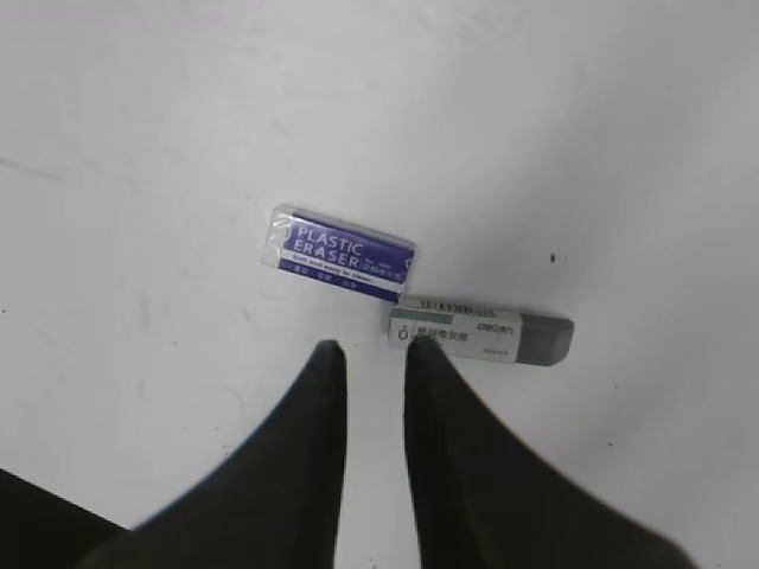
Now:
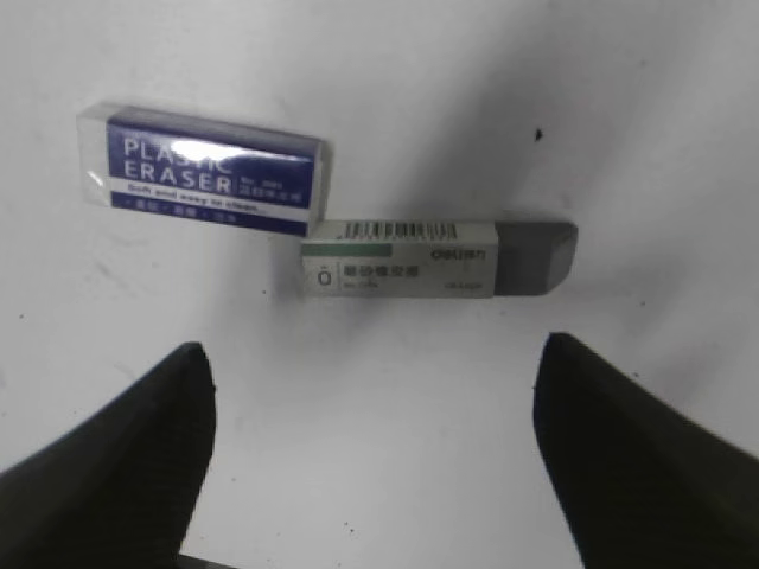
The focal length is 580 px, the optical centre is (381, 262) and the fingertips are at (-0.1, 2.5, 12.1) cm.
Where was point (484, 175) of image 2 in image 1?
[516, 280]
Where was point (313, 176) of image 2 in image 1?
[411, 263]
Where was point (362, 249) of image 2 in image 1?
[432, 316]
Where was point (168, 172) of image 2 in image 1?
[321, 250]
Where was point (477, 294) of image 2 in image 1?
[504, 359]
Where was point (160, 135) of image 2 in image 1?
[322, 227]
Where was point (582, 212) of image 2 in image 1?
[578, 315]
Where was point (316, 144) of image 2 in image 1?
[413, 244]
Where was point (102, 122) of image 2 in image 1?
[289, 215]
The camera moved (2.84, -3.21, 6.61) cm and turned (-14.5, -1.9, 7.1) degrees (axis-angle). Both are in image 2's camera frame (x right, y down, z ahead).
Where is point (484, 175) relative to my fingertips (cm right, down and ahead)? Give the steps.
Match in image 1: (516, 280)
Lens distortion: small
Corrected for the turn = (516, 280) rotated by (14.5, 1.9, -7.1) degrees = (533, 112)
Parallax in y = 112 - 175 = -63 px
Pixels from centre = 112 - 262 = -150 px
Depth = (focal length * move down - pixels from centre * move ahead) / parallax = (580 * (-3.21) - (-150) * 6.61) / (-63) = (-1861.8 - (-991.5)) / (-63) = -870.3 / (-63) = 13.8 cm
Right of the camera = (x - centre x) * depth / focal length = (484 - 381) * 13.8 / 580 = 2.5 cm
Down from the camera = (y - centre y) * depth / focal length = (175 - 262) * 13.8 / 580 = -2.1 cm
Offset = (right, down, depth) - fingertips = (2.5, -2.1, 13.8) - (-0.1, 2.5, 12.1) = (2.6, -4.6, 1.7) cm
Is that point where the fingertips would close? no
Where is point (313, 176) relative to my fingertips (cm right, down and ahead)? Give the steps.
Match in image 1: (411, 263)
Lens distortion: small
Corrected for the turn = (411, 263) rotated by (14.5, 1.9, -7.1) degrees = (422, 108)
Parallax in x = 422 - 313 = 109 px
Pixels from centre = 422 - 381 = 41 px
Depth = (focal length * move right - pixels from centre * move ahead) / parallax = (580 * 2.84 - 41 * 6.61) / 109 = (1647.2 - 271.01) / 109 = 1376.19 / 109 = 12.6 cm
Right of the camera = (x - centre x) * depth / focal length = (313 - 381) * 12.6 / 580 = -1.5 cm
Down from the camera = (y - centre y) * depth / focal length = (176 - 262) * 12.6 / 580 = -1.9 cm
Offset = (right, down, depth) - fingertips = (-1.5, -1.9, 12.6) - (-0.1, 2.5, 12.1) = (-1.4, -4.4, 0.5) cm
Is that point where the fingertips would close? no
